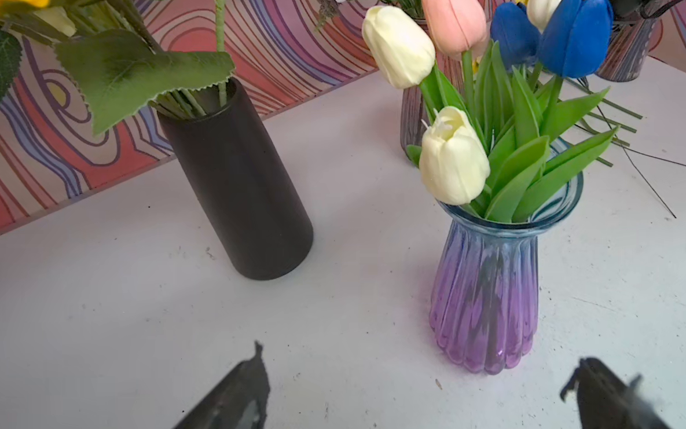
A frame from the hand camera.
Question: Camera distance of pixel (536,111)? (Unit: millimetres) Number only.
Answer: 206

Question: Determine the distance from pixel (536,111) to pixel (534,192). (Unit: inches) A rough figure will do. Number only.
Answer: 2

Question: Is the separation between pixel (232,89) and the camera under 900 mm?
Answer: yes

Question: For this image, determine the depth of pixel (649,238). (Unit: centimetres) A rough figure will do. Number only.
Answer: 41

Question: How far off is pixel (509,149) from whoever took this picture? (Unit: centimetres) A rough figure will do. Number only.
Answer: 23

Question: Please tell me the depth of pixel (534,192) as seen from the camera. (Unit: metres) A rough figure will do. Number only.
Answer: 0.23

